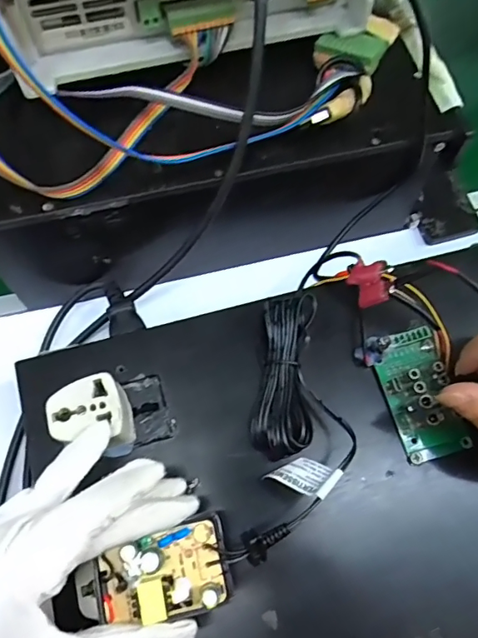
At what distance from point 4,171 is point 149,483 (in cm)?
19.8

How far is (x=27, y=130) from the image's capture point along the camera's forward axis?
325 millimetres

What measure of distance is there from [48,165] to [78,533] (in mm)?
241

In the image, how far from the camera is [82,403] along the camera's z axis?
26.4 cm

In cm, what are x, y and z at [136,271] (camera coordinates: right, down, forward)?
(-7.4, -3.3, 36.3)

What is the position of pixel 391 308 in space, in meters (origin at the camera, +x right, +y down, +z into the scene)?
(0.102, -0.006, 0.330)

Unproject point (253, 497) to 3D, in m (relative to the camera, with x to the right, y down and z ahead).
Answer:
(0.009, 0.116, 0.311)

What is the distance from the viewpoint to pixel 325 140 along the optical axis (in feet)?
1.041

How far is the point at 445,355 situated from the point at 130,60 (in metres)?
0.260

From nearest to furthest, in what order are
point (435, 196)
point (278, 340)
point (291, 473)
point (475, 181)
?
1. point (291, 473)
2. point (278, 340)
3. point (435, 196)
4. point (475, 181)

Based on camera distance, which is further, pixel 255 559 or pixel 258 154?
pixel 258 154

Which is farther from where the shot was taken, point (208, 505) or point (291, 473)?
point (208, 505)

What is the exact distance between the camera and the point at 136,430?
28.8 cm

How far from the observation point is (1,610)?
0.577 ft

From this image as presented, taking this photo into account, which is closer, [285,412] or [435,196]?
[285,412]

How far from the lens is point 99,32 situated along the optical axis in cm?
30.4

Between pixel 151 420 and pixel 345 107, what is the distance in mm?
215

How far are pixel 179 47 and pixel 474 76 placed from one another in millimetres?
1177

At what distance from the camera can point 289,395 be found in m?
0.281

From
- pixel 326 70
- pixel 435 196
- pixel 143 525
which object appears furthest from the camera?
pixel 435 196

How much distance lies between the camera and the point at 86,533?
7.50 inches

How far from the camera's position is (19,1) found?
277 millimetres

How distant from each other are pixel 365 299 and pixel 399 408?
80 millimetres
